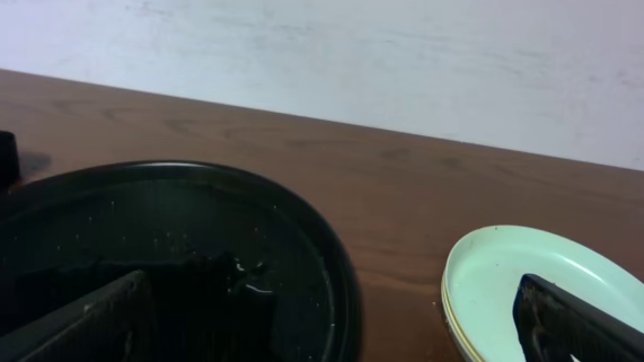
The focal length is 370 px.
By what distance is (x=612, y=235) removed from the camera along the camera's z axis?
0.387 m

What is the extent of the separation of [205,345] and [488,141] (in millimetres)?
504

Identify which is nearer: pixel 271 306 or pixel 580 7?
pixel 271 306

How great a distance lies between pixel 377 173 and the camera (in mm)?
460

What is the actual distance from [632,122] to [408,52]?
34.8cm

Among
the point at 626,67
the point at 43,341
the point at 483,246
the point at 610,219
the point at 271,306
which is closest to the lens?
the point at 43,341

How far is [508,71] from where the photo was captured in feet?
1.704

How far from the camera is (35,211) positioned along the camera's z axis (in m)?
0.351

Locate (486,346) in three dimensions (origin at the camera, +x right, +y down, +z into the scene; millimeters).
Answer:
(120, 120, 264)

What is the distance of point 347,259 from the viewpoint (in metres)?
0.314

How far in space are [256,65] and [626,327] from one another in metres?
0.574

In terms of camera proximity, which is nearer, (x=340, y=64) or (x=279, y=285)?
(x=279, y=285)

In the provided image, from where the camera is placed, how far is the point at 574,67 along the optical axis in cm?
50.3

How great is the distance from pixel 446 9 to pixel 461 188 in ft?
0.822

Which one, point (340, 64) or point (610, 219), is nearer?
point (610, 219)

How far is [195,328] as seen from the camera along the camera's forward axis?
263mm

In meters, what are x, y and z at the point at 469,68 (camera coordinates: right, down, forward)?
(0.217, -0.165, 0.526)

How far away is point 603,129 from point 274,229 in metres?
0.523

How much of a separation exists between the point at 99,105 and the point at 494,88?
601 mm

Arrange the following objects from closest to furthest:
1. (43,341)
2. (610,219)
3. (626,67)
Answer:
(43,341) < (610,219) < (626,67)

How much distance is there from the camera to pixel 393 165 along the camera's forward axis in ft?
1.572

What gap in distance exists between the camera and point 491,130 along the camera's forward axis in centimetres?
56.7

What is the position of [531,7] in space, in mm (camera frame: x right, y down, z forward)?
(281, -233, 474)
